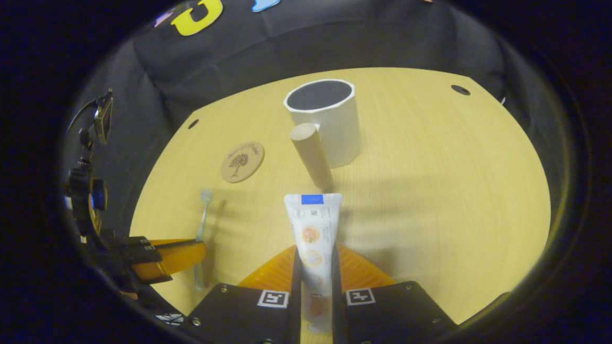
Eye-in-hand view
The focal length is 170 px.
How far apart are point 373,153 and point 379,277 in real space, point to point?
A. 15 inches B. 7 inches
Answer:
B. 7 inches
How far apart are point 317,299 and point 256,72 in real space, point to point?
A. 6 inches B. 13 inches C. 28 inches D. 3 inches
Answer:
C. 28 inches
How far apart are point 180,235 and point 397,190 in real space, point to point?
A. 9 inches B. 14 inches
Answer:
B. 14 inches
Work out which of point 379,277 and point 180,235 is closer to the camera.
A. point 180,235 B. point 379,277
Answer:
B. point 379,277
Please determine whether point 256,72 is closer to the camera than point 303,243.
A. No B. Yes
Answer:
A. No
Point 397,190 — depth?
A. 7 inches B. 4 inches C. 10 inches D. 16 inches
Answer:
A. 7 inches
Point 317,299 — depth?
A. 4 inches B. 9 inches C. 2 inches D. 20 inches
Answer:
A. 4 inches
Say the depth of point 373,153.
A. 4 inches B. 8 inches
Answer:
B. 8 inches
